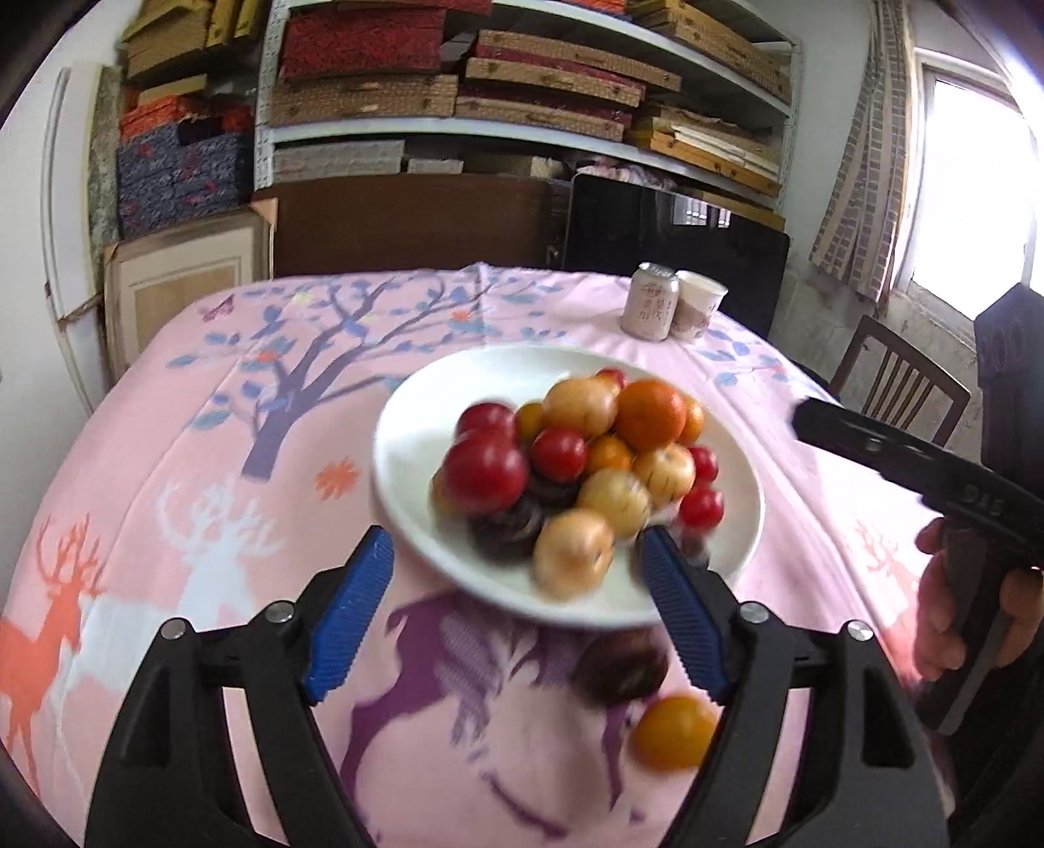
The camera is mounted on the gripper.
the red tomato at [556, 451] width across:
3.1 cm
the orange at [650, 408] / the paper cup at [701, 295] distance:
32.2 cm
